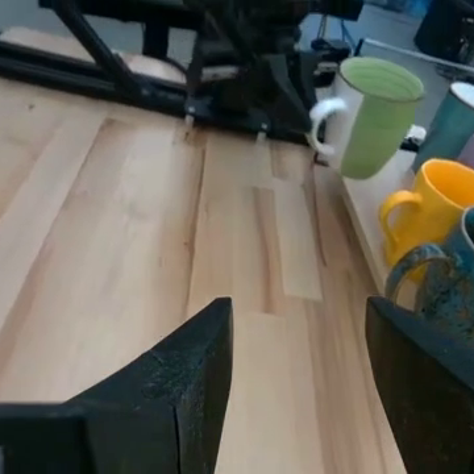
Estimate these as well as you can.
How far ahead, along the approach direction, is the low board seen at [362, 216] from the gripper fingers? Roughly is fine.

About 0.37 meters.

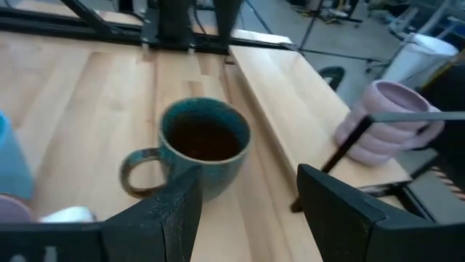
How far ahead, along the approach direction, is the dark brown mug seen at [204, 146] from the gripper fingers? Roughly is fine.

About 0.19 meters.

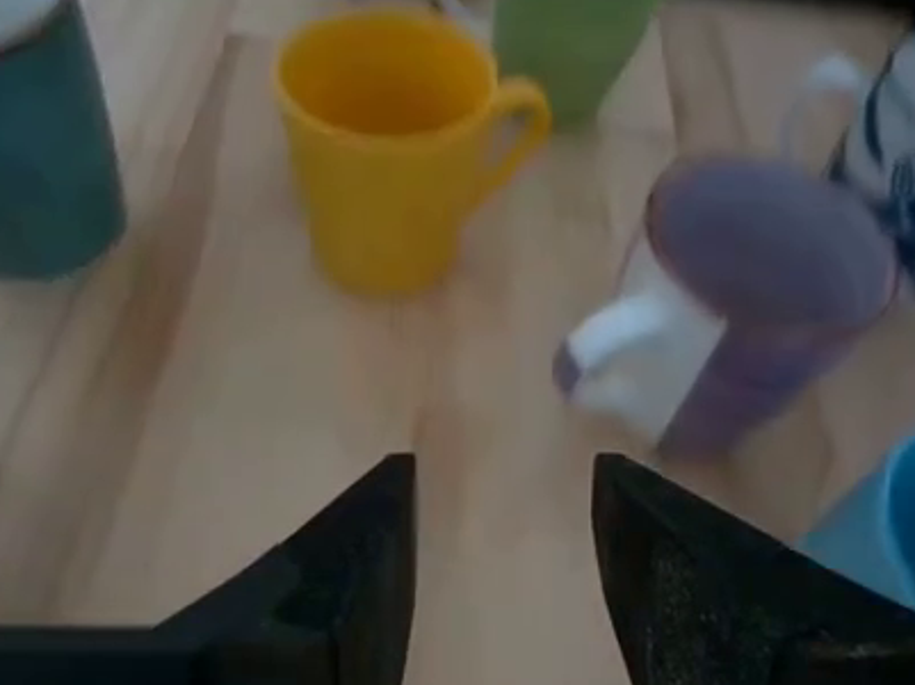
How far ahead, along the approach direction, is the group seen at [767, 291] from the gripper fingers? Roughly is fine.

About 0.20 meters.

